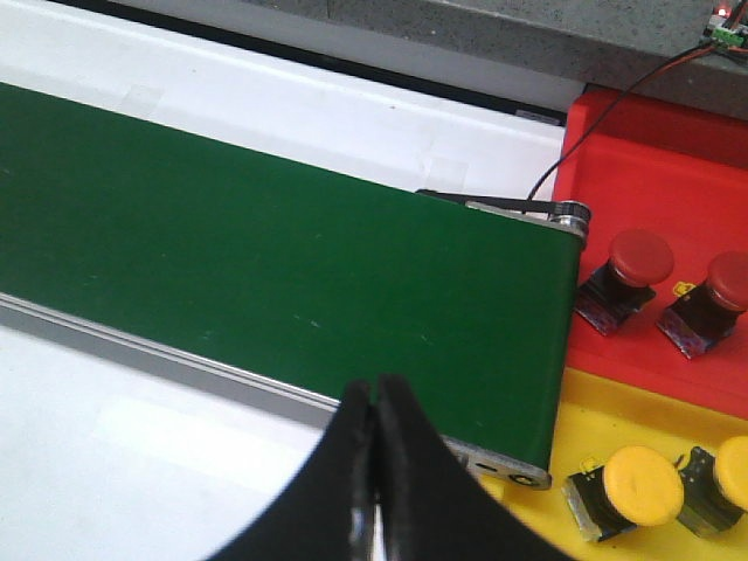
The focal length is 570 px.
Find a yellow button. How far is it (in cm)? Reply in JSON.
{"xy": [643, 484], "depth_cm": 28.1}
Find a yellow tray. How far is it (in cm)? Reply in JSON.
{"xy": [605, 415], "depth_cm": 37.2}
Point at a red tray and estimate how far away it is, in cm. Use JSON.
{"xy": [663, 168], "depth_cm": 47.9}
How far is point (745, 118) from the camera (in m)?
0.434
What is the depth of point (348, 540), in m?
0.063
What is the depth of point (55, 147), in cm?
39.1
